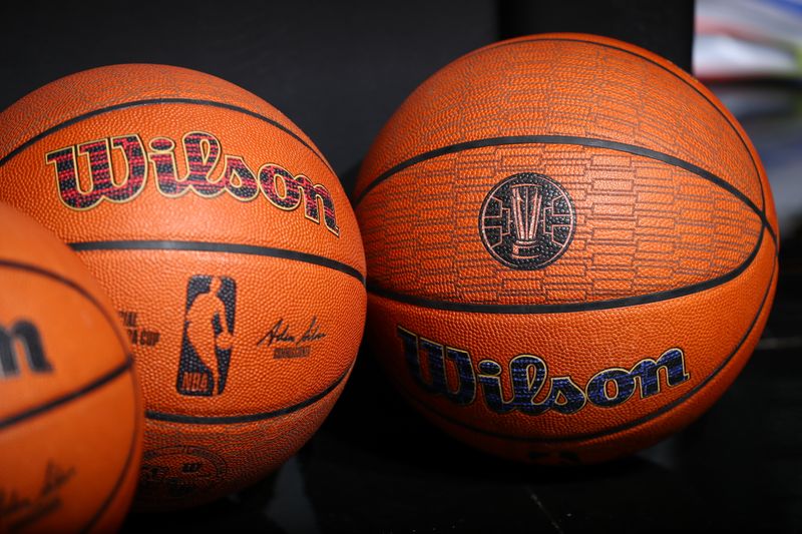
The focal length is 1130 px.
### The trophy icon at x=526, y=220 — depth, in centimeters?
about 64cm

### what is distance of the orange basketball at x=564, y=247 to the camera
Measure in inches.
about 25in

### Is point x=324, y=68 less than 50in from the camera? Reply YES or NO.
YES

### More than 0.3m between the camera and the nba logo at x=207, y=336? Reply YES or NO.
YES

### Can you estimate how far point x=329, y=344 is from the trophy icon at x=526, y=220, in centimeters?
about 13cm

